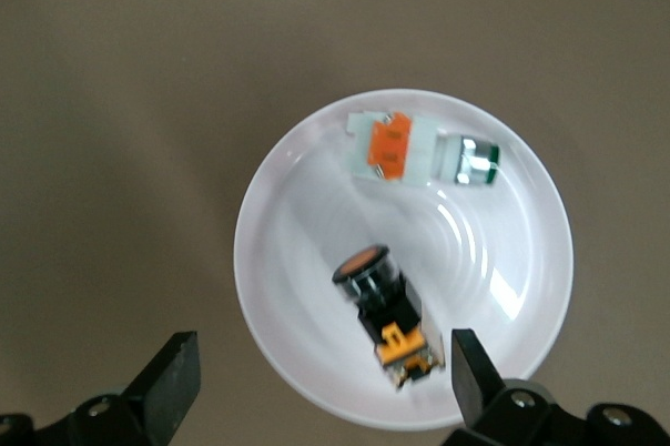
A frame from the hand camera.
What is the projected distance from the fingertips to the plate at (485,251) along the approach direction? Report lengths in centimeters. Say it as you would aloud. Eight centimetres.
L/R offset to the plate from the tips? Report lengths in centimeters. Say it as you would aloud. Nine centimetres right.
